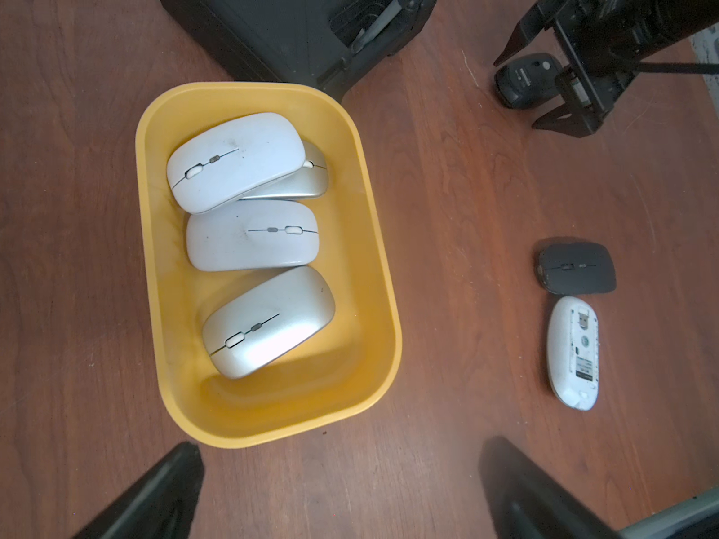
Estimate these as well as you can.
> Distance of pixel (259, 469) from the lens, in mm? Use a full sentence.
From the look of it, pixel (259, 469) is 241 millimetres from the camera.
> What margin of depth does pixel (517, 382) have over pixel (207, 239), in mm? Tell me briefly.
The extra depth of pixel (517, 382) over pixel (207, 239) is 84 millimetres.
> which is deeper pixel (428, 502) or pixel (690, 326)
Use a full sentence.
Of pixel (428, 502) and pixel (690, 326), the more distant from the viewpoint is pixel (690, 326).
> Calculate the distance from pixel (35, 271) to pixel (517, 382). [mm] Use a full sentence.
A string stretched from pixel (35, 271) to pixel (517, 382) would measure 449 millimetres.
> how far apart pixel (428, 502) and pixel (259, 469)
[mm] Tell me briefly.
Pixel (428, 502) and pixel (259, 469) sit about 156 millimetres from each other.
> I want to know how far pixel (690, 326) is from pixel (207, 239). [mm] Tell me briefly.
From pixel (690, 326) to pixel (207, 239) it is 608 millimetres.
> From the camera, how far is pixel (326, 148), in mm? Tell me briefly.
Pixel (326, 148) lies at roughly 290 millimetres from the camera.
